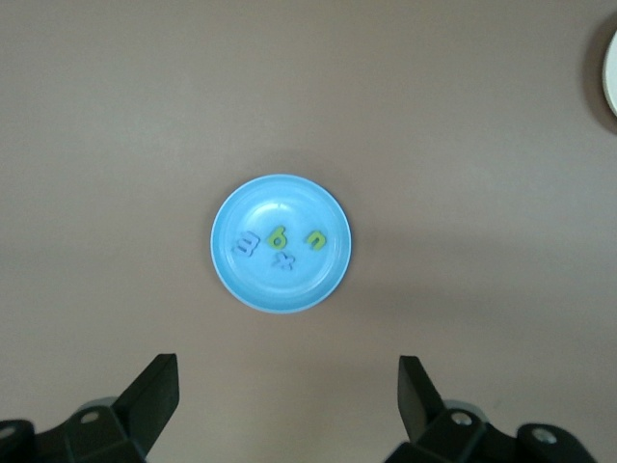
What distance is the spot at [496, 416] from the camera at, in cm? Round it. Roughly 61 cm.
Any idea how far the spot at [541, 389] is from the spot at [543, 186], in cm? Round it. Roughly 33 cm.
Please give distance of the spot at [25, 323] from the spot at [496, 416]. (Unit: cm) Round it. Roughly 76 cm.
Looking at this photo, would you say the spot at [60, 62] is nearer to the camera than the spot at [541, 389]? Yep.
Checking: how far is the spot at [19, 376] from my camera right now, in cm? Round it. Roughly 57 cm.
Could you estimate how far the spot at [25, 323] is from the camera, in cm? Round it. Roughly 56 cm.
Checking: how far is the spot at [334, 364] from my camera right now, in cm? Round it. Roughly 59 cm.
So how far is the spot at [19, 376] from the spot at [334, 364], in cm? Round it. Roughly 49 cm.
